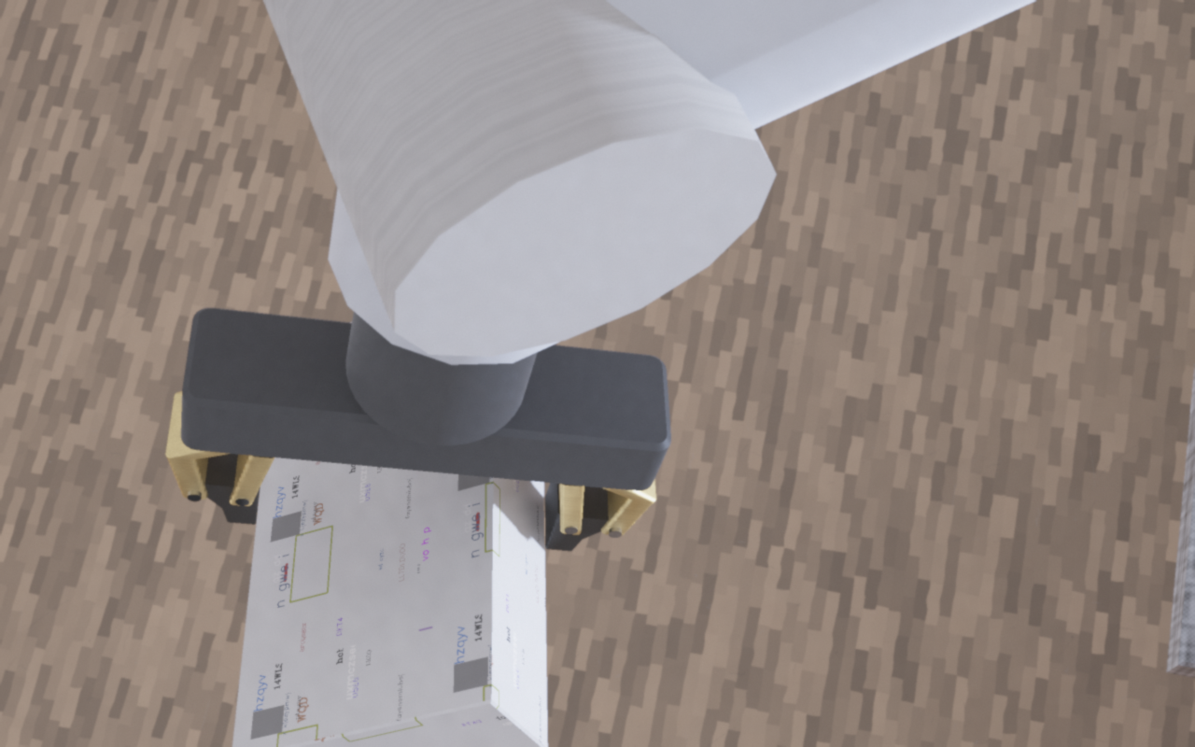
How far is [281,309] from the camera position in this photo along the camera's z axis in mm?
2000

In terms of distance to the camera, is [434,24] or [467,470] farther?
[467,470]

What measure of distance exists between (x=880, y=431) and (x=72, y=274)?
1007 millimetres

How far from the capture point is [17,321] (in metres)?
2.03

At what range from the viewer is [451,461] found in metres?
0.50

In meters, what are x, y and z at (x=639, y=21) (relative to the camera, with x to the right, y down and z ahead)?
(0.009, -0.076, 0.358)

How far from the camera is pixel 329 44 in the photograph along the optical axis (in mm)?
373

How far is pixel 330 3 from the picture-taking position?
14.60 inches

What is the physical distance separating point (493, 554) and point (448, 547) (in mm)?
17

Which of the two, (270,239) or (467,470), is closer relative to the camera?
(467,470)

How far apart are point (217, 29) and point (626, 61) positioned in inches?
74.51

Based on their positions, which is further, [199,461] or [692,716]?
[692,716]

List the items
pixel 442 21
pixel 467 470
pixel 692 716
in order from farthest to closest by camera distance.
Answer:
pixel 692 716 → pixel 467 470 → pixel 442 21

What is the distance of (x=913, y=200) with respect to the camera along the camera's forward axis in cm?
196.8

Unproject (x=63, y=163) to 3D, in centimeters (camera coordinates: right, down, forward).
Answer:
(-68.0, -26.7, 209.4)

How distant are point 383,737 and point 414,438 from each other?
0.10m

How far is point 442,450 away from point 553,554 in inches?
54.49

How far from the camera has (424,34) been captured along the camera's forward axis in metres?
0.35

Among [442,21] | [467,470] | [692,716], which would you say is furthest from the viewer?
[692,716]

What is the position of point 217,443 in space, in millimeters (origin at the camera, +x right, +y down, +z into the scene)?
(-114, 21, 491)

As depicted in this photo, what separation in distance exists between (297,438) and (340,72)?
0.497ft

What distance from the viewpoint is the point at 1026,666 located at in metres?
1.78

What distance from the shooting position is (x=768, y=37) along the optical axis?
1.179 ft
